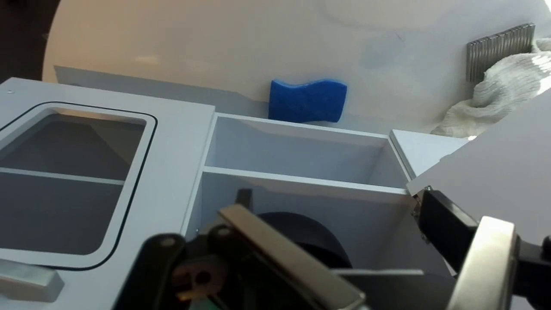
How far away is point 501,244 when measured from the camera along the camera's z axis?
10.2cm

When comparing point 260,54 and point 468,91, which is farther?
point 468,91

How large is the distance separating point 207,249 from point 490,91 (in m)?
0.459

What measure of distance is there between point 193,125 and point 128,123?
0.075 meters

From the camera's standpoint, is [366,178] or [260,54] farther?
[366,178]

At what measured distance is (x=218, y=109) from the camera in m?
0.487

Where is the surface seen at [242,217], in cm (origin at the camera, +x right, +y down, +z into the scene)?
(-1.3, 2.3, 12.0)

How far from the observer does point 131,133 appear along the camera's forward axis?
1.177ft

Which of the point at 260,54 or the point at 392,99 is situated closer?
the point at 260,54

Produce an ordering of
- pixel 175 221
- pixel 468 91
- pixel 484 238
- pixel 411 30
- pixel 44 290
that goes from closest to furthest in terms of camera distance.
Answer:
pixel 484 238, pixel 44 290, pixel 175 221, pixel 411 30, pixel 468 91

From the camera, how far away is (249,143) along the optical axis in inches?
17.58

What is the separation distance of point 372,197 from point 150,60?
350mm

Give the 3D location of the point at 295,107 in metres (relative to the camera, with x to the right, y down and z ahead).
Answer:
(0.027, -0.072, 0.467)

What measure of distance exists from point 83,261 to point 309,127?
0.993 ft

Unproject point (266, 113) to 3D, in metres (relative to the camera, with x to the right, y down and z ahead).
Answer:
(-0.016, -0.067, 0.491)

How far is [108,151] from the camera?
332 mm

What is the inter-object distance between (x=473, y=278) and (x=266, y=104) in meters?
0.427

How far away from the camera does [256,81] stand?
46.4cm

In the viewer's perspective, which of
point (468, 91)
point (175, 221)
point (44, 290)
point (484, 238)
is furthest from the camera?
point (468, 91)

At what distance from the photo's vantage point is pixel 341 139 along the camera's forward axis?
44.6cm

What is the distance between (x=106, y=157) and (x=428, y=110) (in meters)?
0.452

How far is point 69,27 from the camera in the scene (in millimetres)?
418

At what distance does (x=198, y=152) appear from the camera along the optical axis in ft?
1.114
